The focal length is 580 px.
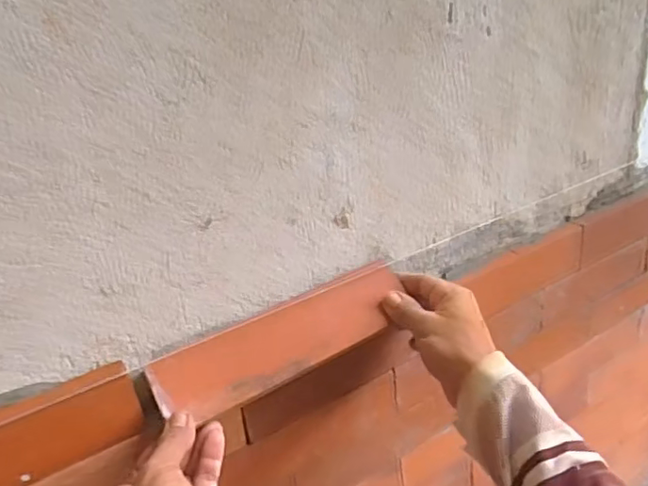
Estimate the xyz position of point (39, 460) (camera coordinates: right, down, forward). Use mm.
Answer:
(-200, 153, 415)

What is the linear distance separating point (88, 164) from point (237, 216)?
120 mm

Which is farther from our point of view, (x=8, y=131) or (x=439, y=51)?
(x=439, y=51)

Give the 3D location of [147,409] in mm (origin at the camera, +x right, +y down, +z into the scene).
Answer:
(-139, 131, 460)

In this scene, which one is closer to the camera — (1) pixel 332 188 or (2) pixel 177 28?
(2) pixel 177 28

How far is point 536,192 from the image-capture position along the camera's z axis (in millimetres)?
663

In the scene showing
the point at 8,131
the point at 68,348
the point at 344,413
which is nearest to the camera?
the point at 8,131

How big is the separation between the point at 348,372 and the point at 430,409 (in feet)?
0.406

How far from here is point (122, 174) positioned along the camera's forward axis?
0.414 metres

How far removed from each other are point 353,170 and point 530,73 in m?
0.237

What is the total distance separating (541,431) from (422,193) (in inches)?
10.08

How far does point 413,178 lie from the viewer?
56.0 centimetres

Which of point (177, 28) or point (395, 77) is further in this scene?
point (395, 77)

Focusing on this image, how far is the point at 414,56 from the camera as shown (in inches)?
20.33

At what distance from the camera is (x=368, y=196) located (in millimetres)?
538

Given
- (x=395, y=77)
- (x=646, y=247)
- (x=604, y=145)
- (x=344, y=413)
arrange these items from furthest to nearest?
(x=646, y=247) → (x=604, y=145) → (x=344, y=413) → (x=395, y=77)

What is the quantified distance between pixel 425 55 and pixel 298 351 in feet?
0.947

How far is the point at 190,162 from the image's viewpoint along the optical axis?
437 millimetres

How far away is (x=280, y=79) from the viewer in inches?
17.96

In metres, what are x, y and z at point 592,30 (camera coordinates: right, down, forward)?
(0.304, -0.240, 0.638)

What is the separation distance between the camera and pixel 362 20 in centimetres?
47.6

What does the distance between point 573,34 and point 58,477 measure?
2.111 ft

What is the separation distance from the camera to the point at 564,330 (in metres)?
0.737
